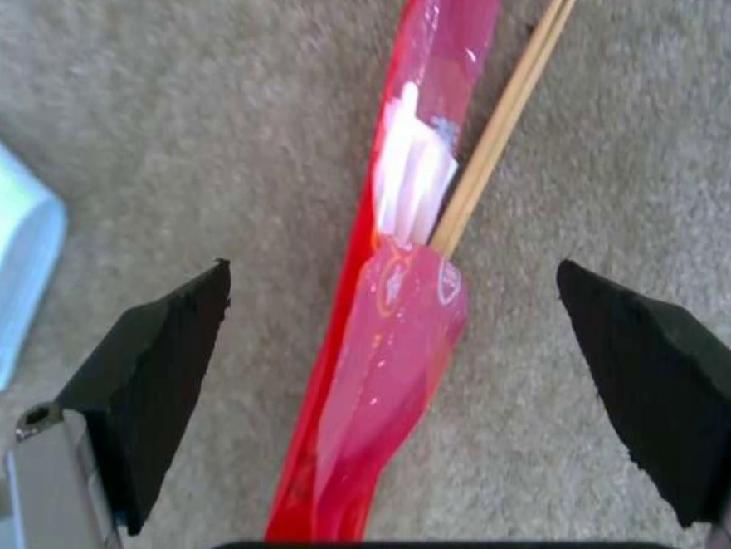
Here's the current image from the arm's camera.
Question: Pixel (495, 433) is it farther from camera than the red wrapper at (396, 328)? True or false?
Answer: True.

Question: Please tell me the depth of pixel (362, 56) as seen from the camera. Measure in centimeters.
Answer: 17

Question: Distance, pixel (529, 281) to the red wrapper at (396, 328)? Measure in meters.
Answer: 0.08

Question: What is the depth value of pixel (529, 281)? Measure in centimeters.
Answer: 18

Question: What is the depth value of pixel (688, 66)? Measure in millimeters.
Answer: 170

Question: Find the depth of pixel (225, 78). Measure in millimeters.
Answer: 174

